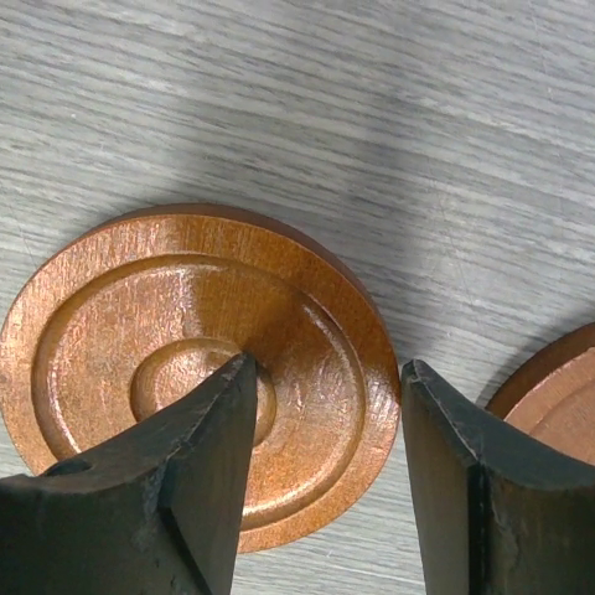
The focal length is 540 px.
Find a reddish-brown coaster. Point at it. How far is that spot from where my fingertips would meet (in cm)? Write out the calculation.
Where the fingertips would meet: pixel (327, 369), depth ≈ 14.9 cm
Reddish-brown coaster: pixel (189, 284), depth ≈ 13.6 cm
Forward = object depth − fingertip depth = 13.6 − 14.9 = -1.3 cm
Right of the fingertips ≈ -3.5 cm
Down from the fingertips ≈ -2.3 cm
Straight-line distance = √(forward² + right² + down²) = √((-1.3)² + (-3.5)² + (-2.3)²) = 4.4 cm
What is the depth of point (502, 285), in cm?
14.8
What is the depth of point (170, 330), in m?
0.141
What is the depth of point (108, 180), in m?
0.132
